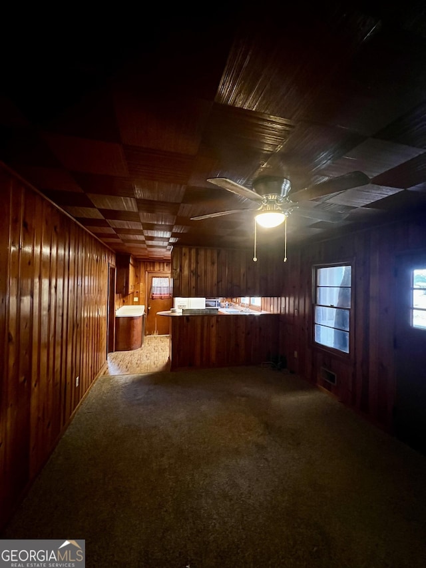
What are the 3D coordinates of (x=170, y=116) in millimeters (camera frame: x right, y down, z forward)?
(-197, -777, 1082)

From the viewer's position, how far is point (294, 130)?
1167mm

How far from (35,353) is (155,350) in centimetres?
397

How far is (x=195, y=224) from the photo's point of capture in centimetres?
291

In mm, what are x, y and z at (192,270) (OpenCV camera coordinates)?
(-403, -256, 4469)

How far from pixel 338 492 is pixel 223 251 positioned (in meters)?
3.72

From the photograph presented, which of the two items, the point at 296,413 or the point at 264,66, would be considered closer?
the point at 264,66

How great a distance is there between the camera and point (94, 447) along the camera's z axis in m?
2.24

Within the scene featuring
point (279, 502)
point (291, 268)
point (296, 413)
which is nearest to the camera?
point (279, 502)

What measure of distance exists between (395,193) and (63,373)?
141 inches

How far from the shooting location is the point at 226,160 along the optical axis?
144cm

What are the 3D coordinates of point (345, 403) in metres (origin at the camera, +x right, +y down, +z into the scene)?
(1.80, 1.63, 3.17)

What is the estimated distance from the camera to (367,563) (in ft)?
4.36

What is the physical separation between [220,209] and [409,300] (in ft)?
7.30

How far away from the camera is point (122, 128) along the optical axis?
1.16 metres

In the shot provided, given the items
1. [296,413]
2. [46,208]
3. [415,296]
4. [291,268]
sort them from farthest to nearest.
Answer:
[291,268] > [296,413] > [415,296] > [46,208]

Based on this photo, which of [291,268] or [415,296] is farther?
[291,268]

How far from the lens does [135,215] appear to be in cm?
263

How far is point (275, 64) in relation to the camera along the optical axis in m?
0.84

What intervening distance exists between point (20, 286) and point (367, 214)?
3182 mm

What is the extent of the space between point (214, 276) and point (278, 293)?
4.63ft

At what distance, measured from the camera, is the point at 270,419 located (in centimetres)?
276

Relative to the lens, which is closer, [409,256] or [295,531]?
[295,531]
